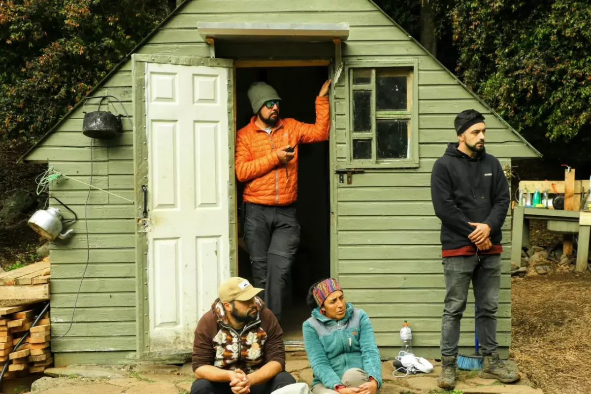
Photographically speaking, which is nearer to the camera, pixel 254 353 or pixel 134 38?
pixel 254 353

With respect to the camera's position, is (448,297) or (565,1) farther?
(565,1)

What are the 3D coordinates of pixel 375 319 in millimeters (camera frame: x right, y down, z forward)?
(704, 1084, 5719)

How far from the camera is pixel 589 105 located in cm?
1030

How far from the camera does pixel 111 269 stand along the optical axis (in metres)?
5.75

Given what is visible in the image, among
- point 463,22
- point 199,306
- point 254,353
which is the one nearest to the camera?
point 254,353

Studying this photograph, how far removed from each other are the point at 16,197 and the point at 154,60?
806 centimetres

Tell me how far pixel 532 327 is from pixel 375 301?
8.63 feet

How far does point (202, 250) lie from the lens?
5.53m

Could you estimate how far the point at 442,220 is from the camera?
476 cm

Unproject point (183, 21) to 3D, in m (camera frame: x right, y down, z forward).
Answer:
(-0.99, -1.55, 5.71)

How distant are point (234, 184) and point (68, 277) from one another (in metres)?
1.70

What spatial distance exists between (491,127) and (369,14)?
1.46m

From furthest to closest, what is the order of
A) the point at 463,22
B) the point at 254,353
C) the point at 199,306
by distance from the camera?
the point at 463,22
the point at 199,306
the point at 254,353

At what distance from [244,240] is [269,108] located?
1.24 meters

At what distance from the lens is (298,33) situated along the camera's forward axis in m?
5.30

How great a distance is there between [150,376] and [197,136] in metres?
2.06

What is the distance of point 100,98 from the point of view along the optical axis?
5672 millimetres

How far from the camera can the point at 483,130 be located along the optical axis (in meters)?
4.73

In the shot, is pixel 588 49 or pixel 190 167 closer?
pixel 190 167

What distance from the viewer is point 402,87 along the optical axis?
18.9 ft

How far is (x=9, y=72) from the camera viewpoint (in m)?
11.9

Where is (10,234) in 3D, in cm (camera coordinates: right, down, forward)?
(-549, 71, 1241)
